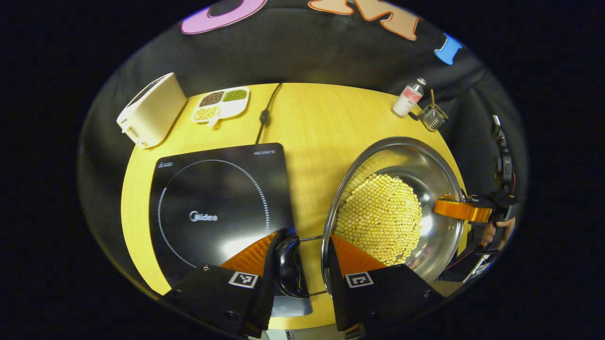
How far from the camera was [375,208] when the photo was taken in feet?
0.632

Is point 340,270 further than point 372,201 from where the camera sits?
No

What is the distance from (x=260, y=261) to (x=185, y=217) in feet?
0.528

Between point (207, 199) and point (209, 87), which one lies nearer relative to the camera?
point (207, 199)

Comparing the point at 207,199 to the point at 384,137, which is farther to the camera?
the point at 384,137

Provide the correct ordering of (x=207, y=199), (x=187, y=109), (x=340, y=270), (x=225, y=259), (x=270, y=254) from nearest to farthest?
(x=340, y=270) → (x=270, y=254) → (x=225, y=259) → (x=207, y=199) → (x=187, y=109)

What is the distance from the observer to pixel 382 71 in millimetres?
361

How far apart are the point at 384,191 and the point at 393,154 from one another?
0.066m

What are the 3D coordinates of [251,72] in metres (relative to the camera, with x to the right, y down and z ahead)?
(-0.154, -0.342, 0.339)

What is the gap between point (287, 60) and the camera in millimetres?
318

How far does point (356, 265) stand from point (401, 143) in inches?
6.55

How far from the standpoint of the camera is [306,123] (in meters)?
0.336

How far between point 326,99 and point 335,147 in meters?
0.193

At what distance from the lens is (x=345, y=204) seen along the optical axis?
0.626ft

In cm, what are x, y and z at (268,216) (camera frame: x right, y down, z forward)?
(-4.5, 6.6, 19.1)

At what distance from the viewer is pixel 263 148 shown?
23.6cm

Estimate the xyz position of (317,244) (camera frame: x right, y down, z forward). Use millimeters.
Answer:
(24, 131, 215)

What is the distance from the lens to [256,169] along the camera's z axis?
218mm

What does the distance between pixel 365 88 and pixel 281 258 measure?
2.039 feet

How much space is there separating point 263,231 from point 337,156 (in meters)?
0.217

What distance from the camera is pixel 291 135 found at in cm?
31.6

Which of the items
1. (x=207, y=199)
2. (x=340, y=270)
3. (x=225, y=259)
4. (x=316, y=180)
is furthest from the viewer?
(x=316, y=180)

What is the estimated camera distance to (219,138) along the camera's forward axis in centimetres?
29.2
